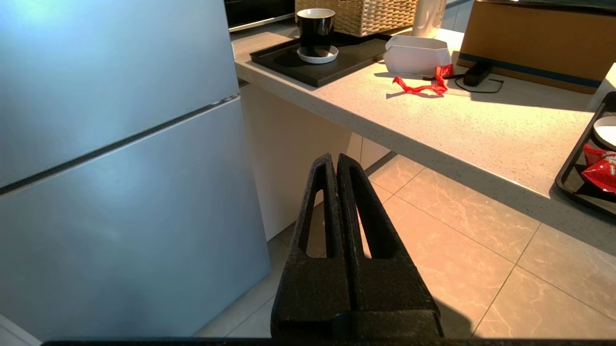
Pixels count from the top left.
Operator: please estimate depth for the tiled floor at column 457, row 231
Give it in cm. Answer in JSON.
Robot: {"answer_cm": 132.8}
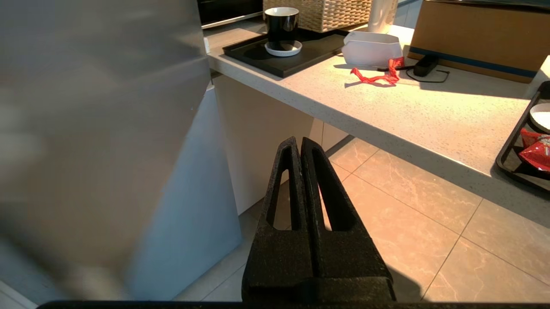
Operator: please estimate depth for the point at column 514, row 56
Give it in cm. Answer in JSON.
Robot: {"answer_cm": 61.3}
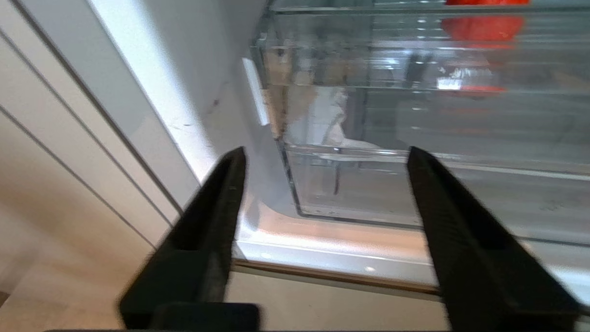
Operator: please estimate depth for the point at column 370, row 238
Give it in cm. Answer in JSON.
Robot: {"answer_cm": 22.7}
